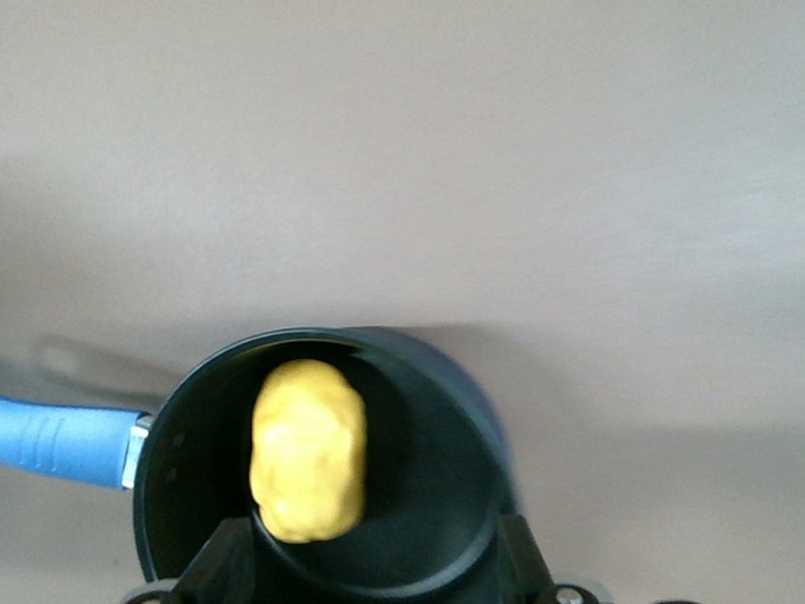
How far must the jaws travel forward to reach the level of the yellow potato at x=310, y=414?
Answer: It's 92 millimetres.
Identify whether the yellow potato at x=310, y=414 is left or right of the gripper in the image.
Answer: Easy: left.
